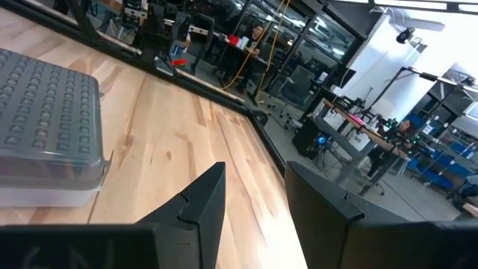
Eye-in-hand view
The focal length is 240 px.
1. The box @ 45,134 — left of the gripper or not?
yes
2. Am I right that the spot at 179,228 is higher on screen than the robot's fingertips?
no
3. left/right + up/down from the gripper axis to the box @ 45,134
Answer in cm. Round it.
19 to the left, then 3 down
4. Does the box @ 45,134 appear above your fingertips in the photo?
yes
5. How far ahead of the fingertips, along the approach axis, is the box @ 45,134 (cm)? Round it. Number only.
12
